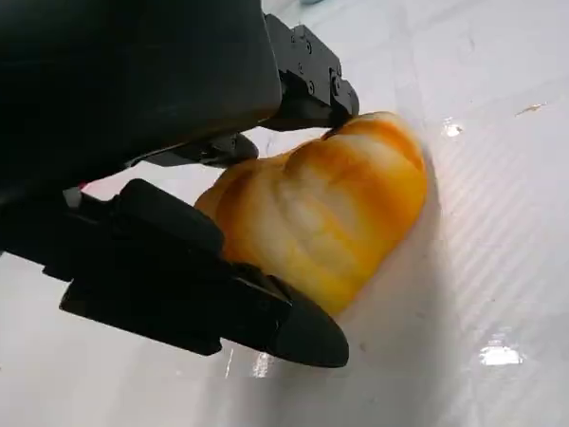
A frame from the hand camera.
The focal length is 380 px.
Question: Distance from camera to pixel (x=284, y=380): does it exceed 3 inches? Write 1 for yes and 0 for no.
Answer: 1

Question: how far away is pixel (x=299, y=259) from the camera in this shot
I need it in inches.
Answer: about 4.9 inches

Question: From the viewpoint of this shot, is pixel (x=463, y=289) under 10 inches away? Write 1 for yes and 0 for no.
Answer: 1

